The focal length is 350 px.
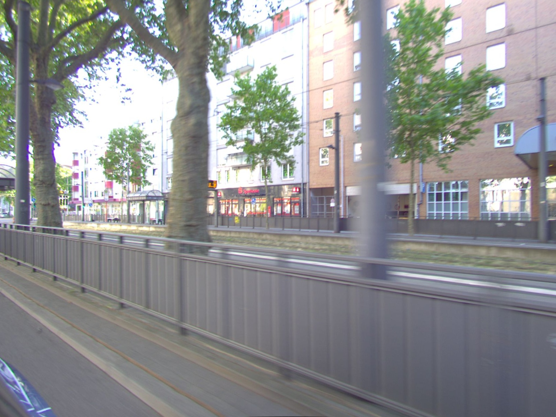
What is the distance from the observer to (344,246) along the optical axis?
15090mm

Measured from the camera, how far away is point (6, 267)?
27.7ft

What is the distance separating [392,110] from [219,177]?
43.9 m

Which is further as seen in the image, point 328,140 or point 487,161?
point 328,140

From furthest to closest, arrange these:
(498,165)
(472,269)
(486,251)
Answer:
(498,165) > (486,251) > (472,269)

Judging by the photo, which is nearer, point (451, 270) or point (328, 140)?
point (451, 270)

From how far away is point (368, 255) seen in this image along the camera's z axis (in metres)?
11.7

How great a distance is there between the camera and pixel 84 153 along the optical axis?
249ft

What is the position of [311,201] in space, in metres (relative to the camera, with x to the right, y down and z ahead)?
(3.55, -0.69, 35.84)

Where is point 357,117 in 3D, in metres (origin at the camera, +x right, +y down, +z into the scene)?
(0.54, -0.60, 2.34)

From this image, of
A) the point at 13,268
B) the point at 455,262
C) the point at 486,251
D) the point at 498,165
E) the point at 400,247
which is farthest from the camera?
the point at 498,165

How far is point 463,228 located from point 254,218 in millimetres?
13515

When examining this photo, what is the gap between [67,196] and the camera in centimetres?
5822

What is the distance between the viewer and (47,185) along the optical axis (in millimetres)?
13548

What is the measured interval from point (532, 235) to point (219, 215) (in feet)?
121

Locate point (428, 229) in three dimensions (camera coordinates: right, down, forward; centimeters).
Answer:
(713, 95, 1610)

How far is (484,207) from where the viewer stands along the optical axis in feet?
83.0

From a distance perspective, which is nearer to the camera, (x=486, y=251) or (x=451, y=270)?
(x=451, y=270)

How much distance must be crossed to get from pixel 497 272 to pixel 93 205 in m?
77.0

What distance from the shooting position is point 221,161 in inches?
1773

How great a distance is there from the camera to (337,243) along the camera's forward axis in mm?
15695

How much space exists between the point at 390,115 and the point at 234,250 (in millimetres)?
8542

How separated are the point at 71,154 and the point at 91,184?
11523 mm
